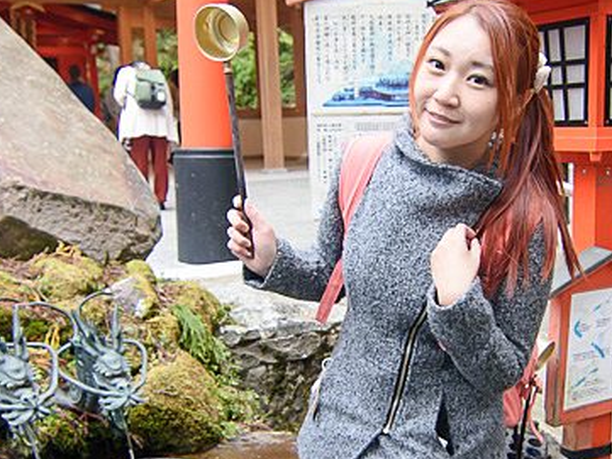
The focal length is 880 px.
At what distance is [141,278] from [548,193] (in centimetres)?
248

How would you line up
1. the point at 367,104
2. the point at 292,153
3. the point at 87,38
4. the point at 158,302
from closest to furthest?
the point at 158,302
the point at 367,104
the point at 292,153
the point at 87,38

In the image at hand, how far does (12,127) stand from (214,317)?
131cm

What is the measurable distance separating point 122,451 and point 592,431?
1.51 m

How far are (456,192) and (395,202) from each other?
12cm

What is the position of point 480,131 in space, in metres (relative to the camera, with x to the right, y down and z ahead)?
(0.33, -0.18, 1.64)

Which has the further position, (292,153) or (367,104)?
(292,153)

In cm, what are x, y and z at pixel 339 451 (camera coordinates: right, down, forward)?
(7, 43, 168)

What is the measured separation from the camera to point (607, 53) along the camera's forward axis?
2.50m

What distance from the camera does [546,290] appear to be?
5.39 ft

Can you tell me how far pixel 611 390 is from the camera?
2608 mm

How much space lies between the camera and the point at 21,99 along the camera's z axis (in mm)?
4442

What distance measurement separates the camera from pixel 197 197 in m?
5.49

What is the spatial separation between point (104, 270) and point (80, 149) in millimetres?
698

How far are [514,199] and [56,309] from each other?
2.10 m

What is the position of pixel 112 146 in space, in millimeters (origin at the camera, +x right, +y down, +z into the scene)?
(-950, -403, 4571)

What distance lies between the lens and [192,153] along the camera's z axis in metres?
5.44

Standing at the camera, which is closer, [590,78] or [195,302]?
[590,78]

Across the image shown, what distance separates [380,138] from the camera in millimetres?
1841

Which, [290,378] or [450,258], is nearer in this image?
[450,258]

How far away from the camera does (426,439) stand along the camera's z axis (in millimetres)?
1603

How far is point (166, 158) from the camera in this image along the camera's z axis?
8485 mm

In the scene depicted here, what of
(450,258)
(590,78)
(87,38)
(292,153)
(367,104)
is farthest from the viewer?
(87,38)
